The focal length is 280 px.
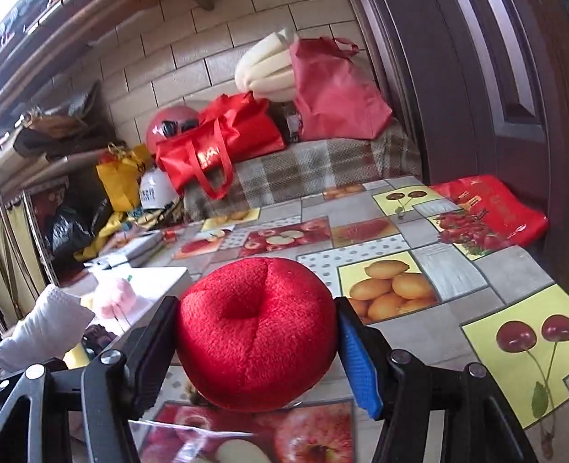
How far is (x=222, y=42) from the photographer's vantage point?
38.69 inches

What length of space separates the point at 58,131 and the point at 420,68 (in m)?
1.321

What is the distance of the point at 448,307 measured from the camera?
230mm

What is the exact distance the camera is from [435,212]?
42.9 centimetres

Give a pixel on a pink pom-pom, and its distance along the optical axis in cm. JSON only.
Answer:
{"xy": [116, 292], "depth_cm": 30.0}

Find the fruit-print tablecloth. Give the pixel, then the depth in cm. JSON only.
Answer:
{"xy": [441, 284], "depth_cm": 26.4}

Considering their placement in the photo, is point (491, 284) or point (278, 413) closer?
point (278, 413)

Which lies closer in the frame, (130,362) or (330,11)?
(130,362)

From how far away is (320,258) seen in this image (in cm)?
40.1

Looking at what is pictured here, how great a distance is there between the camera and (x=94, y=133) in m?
1.023

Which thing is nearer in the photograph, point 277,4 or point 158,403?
point 158,403

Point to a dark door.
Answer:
(510,55)

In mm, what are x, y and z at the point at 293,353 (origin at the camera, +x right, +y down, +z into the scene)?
(4, 40, 87)

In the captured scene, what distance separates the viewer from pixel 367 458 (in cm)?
12.6

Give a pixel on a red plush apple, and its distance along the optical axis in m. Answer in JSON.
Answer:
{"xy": [254, 329], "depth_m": 0.093}

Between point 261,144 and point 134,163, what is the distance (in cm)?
57.4

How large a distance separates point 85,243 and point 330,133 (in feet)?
3.440

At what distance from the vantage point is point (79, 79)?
105.5 centimetres

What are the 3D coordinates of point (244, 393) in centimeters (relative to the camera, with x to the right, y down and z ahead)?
(-1.2, 5.3, 8.0)

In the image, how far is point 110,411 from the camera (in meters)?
0.047

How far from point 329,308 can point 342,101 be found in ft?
2.357
